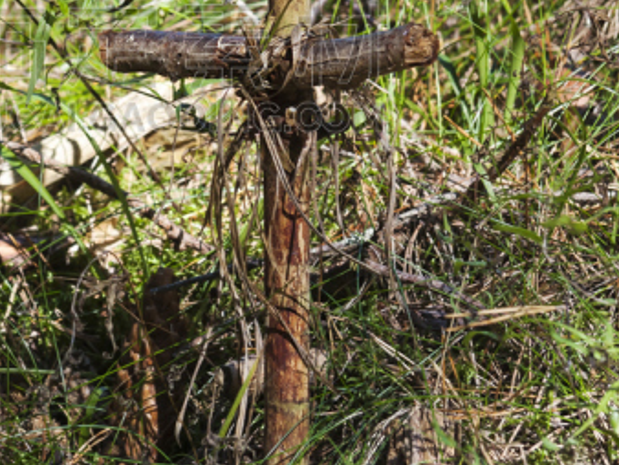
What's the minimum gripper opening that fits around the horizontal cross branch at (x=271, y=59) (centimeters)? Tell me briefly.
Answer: 2.3 cm wide.
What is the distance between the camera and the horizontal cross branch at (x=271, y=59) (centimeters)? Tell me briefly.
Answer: Its depth is about 61.6 cm.
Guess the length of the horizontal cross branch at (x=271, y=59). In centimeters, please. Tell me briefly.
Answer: Probably 15.3 cm.
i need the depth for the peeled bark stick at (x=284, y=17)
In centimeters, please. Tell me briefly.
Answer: The depth is 63.3 cm.
